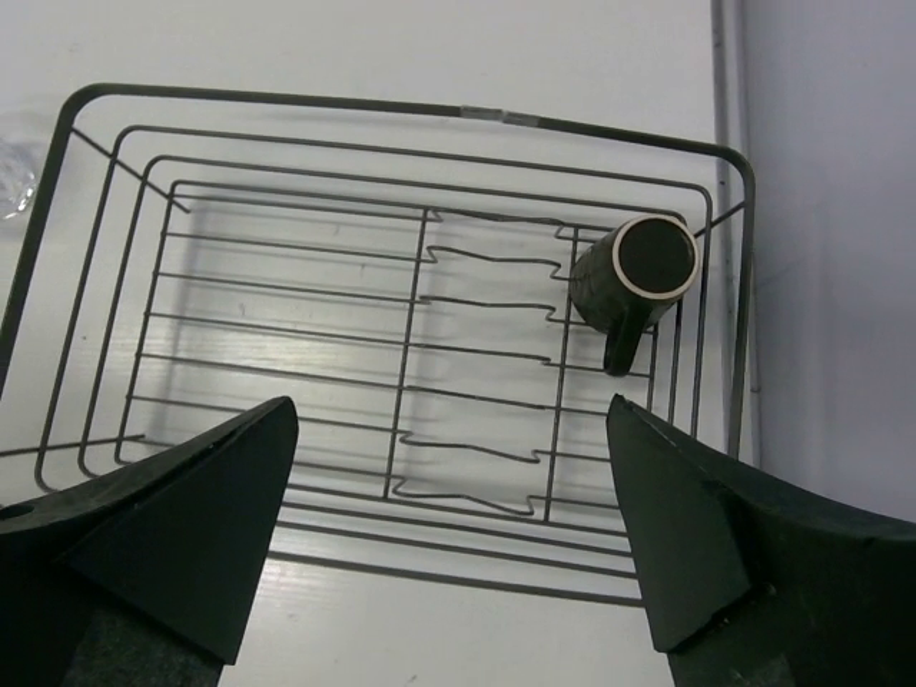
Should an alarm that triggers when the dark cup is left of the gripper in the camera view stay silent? Yes.
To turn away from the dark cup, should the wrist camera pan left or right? Left.
